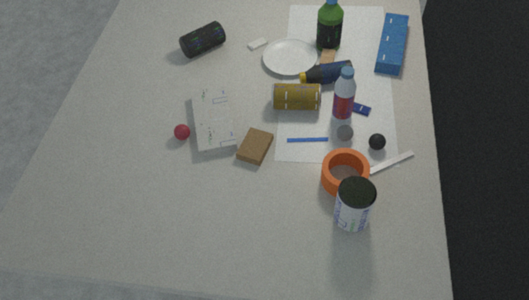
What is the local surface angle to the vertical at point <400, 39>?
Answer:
Approximately 90 degrees.
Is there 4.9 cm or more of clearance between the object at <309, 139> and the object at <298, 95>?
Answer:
Yes.
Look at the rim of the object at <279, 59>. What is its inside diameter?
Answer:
Approximately 14.4 cm.
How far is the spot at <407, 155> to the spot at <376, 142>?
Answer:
Approximately 7.9 cm.
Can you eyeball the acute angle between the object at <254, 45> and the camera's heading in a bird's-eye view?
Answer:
Approximately 61 degrees.
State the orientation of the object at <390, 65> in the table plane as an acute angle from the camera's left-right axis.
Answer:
Approximately 73 degrees.
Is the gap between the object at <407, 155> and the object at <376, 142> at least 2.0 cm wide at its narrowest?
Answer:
Yes.
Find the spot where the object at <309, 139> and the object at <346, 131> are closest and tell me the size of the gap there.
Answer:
Approximately 2.1 cm.
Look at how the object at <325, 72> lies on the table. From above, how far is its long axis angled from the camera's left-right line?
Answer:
Approximately 10 degrees.
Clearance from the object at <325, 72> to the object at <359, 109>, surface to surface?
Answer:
Approximately 6.1 cm.
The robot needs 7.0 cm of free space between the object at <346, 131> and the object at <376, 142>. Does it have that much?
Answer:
No.
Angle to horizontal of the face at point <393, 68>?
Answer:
Approximately 90 degrees.
